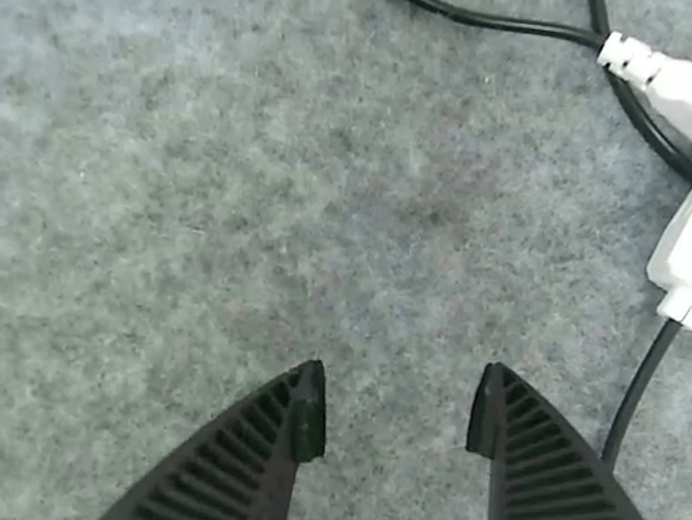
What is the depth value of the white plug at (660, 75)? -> Approximately 145 mm.
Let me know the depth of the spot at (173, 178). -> Approximately 147 mm.
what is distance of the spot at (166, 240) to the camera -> Approximately 145 mm.
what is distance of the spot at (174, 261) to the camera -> Approximately 144 mm.
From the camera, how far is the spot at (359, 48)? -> Approximately 157 mm.
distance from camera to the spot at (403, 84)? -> Approximately 157 mm.
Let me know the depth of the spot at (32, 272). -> Approximately 141 mm.
